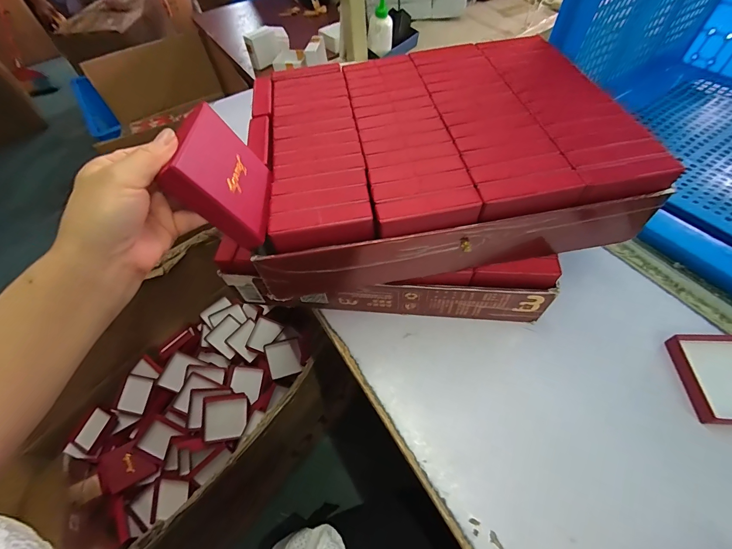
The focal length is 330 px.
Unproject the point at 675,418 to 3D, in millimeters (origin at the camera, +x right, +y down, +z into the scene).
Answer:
(328, 153, 352)

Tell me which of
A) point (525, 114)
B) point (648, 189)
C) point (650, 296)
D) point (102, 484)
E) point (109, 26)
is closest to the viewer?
point (648, 189)

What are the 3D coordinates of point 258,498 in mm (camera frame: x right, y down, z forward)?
(-249, 517, 769)

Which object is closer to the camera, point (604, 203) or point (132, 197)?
point (132, 197)

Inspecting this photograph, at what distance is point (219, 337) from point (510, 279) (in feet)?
2.636

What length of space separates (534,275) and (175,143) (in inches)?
13.93

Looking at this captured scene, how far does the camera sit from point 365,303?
1.388ft

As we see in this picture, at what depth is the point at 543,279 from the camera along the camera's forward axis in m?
0.360

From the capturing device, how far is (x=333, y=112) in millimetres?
378

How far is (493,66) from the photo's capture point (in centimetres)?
41.0

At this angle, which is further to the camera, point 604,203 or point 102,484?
point 102,484

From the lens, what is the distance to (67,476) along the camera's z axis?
0.749 meters

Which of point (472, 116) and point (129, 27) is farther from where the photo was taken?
point (129, 27)

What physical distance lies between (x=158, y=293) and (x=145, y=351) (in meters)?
0.168

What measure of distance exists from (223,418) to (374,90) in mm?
753

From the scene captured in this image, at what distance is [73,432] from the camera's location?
2.809 feet

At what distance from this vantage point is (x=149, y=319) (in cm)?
98.7

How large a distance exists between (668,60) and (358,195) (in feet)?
2.858

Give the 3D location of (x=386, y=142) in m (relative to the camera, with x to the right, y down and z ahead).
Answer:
(0.021, -0.133, 0.336)

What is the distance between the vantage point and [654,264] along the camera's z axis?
0.454 metres

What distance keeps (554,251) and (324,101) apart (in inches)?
12.26

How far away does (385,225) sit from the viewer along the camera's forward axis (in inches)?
11.24

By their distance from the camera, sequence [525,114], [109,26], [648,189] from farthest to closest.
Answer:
[109,26]
[525,114]
[648,189]
